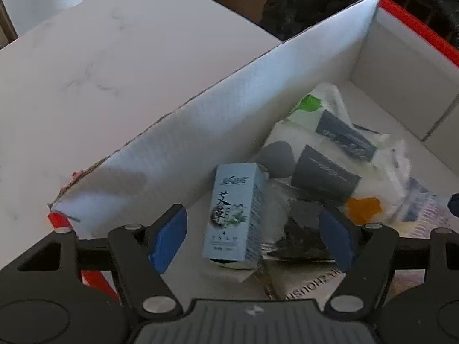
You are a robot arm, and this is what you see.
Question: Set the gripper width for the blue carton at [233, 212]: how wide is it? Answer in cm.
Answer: 3.6 cm

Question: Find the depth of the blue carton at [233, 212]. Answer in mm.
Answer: 203 mm

